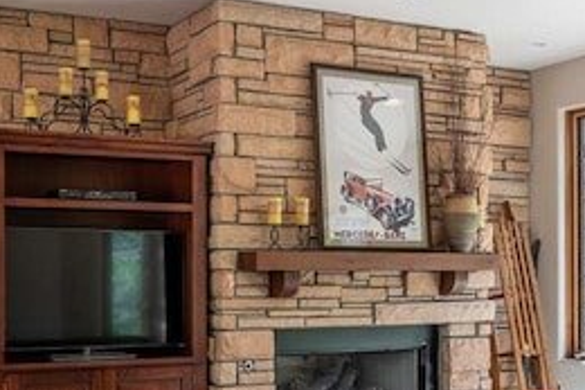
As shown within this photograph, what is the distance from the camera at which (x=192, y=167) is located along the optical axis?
559 centimetres

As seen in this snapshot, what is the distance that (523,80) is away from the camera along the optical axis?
760 centimetres

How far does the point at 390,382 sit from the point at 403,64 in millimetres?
1950

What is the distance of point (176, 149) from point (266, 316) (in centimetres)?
105

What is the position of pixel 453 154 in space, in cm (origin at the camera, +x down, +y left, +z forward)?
(-24, -101, 638)

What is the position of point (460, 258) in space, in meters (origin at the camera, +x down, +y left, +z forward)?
(0.38, -1.01, 6.07)

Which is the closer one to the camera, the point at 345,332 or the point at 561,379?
the point at 345,332

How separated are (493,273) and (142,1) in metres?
3.04

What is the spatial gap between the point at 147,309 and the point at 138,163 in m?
0.88

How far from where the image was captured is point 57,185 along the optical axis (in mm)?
5733

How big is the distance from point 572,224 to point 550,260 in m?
0.30

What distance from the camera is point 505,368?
23.6 feet

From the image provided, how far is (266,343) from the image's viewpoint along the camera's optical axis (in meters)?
5.62

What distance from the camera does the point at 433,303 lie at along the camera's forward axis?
6231 millimetres

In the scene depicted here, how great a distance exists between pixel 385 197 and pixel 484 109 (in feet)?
3.50

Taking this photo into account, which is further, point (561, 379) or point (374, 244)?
point (561, 379)

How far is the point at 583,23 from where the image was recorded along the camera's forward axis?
20.6 feet

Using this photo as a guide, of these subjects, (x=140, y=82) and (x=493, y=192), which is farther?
(x=493, y=192)

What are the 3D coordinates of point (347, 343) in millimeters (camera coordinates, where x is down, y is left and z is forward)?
(889, -330, 5954)

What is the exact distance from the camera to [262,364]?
5.60 metres

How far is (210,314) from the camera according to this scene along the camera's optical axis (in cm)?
555
